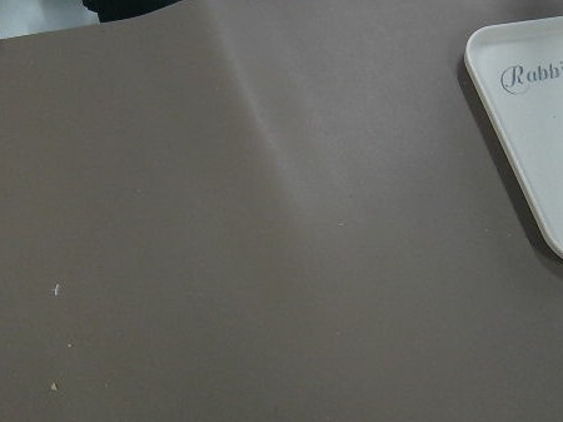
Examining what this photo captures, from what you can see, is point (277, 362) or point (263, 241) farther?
point (263, 241)

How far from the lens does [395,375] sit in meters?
0.371

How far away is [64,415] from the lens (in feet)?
1.131

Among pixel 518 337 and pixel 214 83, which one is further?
pixel 214 83

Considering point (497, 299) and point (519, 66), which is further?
point (519, 66)

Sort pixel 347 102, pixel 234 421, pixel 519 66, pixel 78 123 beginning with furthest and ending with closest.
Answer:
pixel 519 66
pixel 347 102
pixel 78 123
pixel 234 421

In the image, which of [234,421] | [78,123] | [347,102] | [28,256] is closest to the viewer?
[234,421]

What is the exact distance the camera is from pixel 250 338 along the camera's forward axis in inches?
14.69

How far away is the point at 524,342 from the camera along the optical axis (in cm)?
38.7

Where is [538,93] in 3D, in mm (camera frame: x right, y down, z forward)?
(216, -99, 479)

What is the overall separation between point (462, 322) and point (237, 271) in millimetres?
158

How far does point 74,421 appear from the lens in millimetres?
344

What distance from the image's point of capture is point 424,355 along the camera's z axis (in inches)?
14.87

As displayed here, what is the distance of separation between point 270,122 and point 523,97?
214mm

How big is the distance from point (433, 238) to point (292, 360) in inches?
5.33

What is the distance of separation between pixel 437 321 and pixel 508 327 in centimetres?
5.2

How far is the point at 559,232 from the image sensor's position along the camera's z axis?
0.424m

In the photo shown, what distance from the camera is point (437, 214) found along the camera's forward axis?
16.65 inches

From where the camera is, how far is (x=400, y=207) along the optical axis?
42.3 centimetres

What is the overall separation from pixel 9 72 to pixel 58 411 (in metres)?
0.246

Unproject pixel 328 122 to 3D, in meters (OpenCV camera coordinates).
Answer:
(0.036, -0.068, 0.448)

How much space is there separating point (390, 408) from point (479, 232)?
147mm

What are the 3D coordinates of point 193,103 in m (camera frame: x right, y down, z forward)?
(-0.065, -0.080, 0.443)
